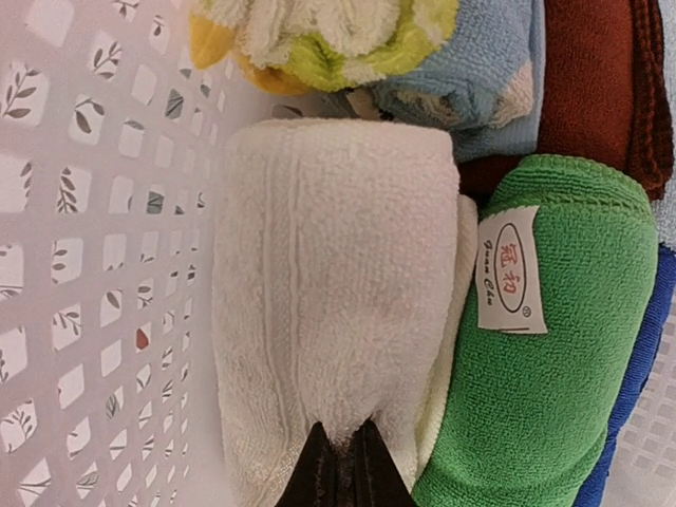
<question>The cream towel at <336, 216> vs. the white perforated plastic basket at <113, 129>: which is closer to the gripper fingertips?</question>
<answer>cream towel</answer>
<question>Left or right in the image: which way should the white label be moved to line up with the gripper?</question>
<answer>left</answer>
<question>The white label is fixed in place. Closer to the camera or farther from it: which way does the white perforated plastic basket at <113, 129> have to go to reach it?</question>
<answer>farther</answer>
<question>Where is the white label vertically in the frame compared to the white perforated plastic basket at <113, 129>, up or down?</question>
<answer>down</answer>
